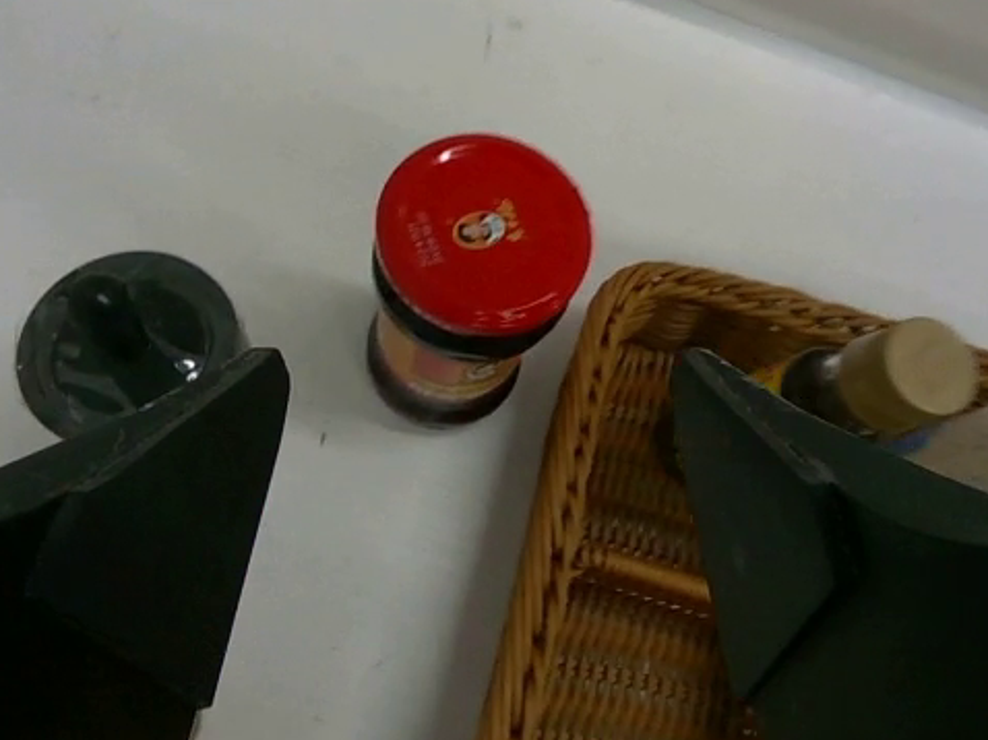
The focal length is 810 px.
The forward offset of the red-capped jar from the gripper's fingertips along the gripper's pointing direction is 83 mm.
